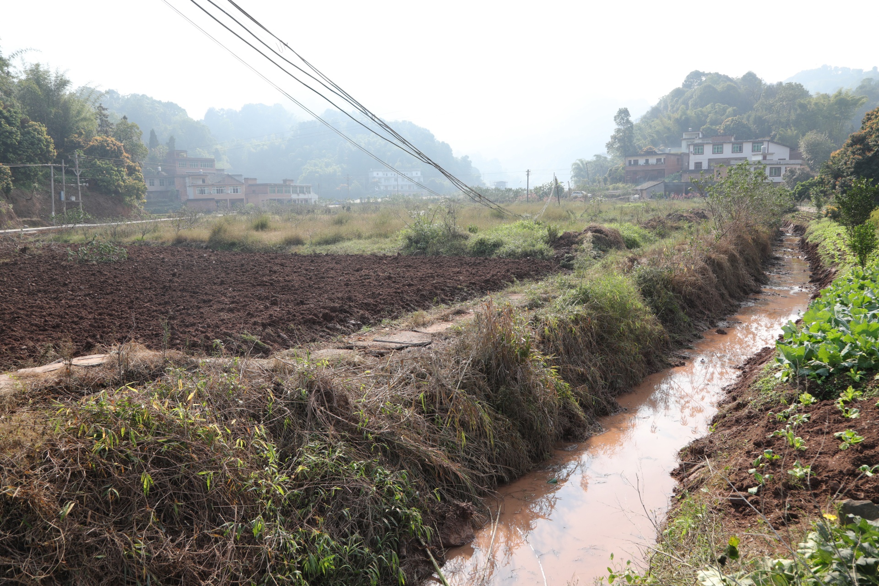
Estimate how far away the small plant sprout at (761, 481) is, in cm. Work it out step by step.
Endpoints: (754, 468), (754, 494)
True size ≈ 19.1 cm
Size in the image = 494 - 468 = 26 px
Focal length ≈ 520 px
Distance = focal length · true size / size in the image = 520 · 19.1 / 26 = 382.0 cm
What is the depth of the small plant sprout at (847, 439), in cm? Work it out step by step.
Endpoints: (838, 447), (863, 437)
True size ≈ 19.0 cm
Size in the image = √((863 - 838)² + (447 - 437)²) = 27 px
Distance = focal length · true size / size in the image = 520 · 19.0 / 27 = 365.9 cm
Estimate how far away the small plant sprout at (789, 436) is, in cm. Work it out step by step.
Endpoints: (773, 431), (806, 448)
True size ≈ 28.7 cm
Size in the image = √((806 - 773)² + (448 - 431)²) = 37 px
Distance = focal length · true size / size in the image = 520 · 28.7 / 37 = 403.4 cm
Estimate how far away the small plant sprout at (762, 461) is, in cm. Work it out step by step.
Endpoints: (749, 472), (780, 456)
True size ≈ 27.6 cm
Size in the image = √((780 - 749)² + (472 - 456)²) = 35 px
Distance = focal length · true size / size in the image = 520 · 27.6 / 35 = 410.1 cm
